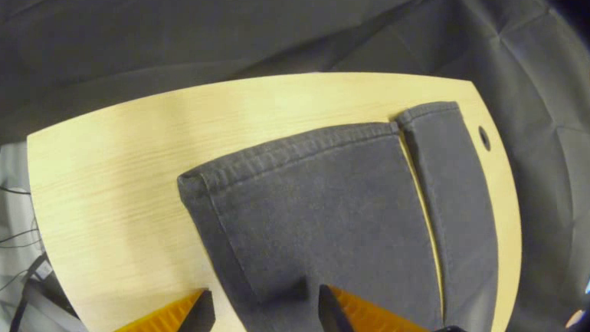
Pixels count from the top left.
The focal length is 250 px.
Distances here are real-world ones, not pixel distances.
Euclidean distance the spot at column 350, row 18 to the spot at column 351, row 182: 0.983 meters
direct distance the spot at column 188, row 193–the spot at column 280, row 43: 0.910 meters
the spot at column 290, row 122 or the spot at column 350, row 18 nearer camera: the spot at column 290, row 122
d_depth(the spot at column 280, row 43, the spot at column 188, row 193): 0.701 meters
